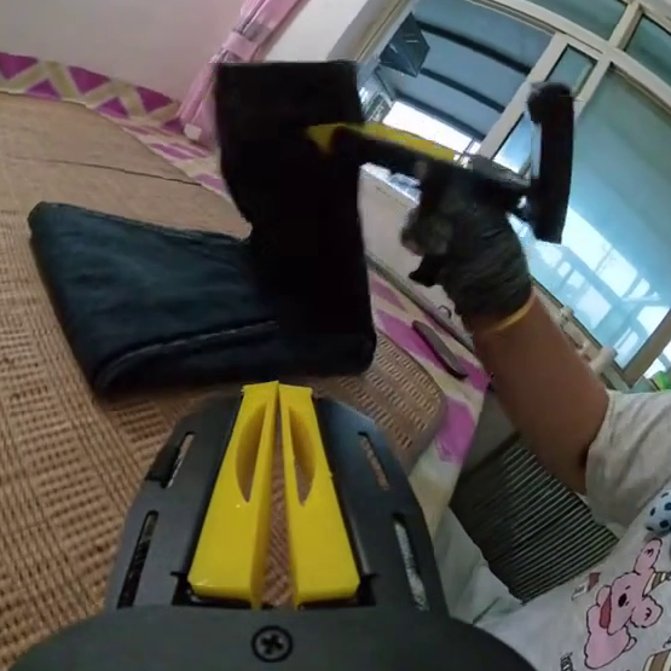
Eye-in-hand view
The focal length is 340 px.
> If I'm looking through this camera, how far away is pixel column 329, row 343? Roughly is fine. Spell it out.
forty-three centimetres
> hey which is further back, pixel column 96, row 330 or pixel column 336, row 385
pixel column 336, row 385
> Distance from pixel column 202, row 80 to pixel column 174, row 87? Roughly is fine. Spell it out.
twenty-five centimetres
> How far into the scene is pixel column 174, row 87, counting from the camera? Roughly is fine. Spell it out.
one hundred sixty-nine centimetres
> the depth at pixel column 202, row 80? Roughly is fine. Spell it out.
one hundred sixty centimetres
